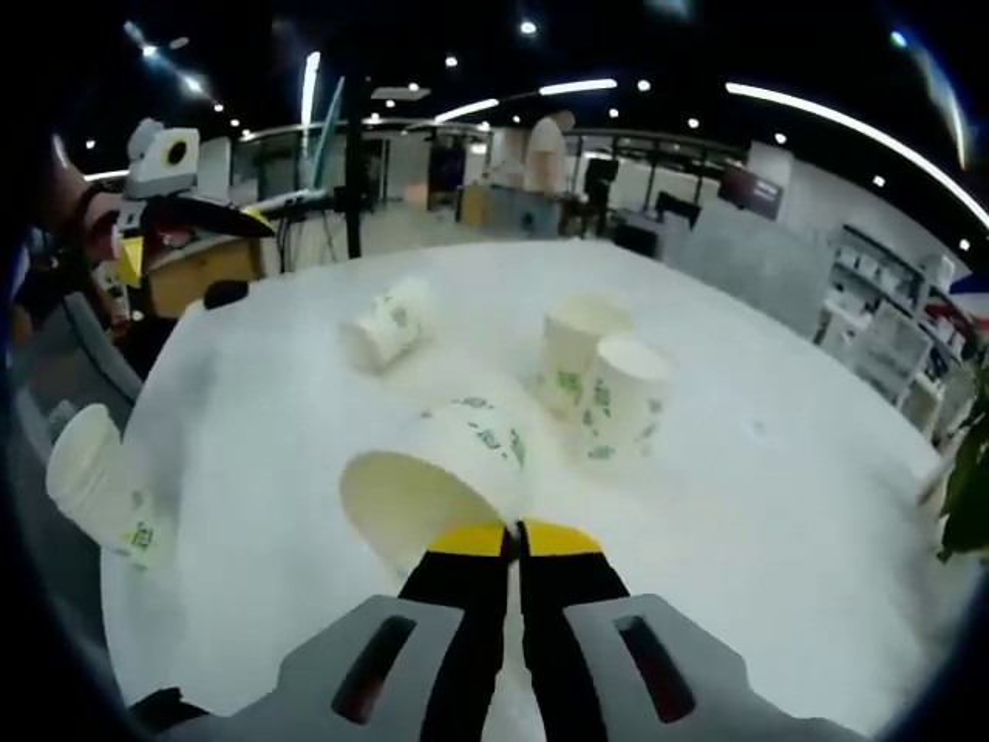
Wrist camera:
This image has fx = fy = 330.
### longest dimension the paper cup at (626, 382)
about 8.2 cm

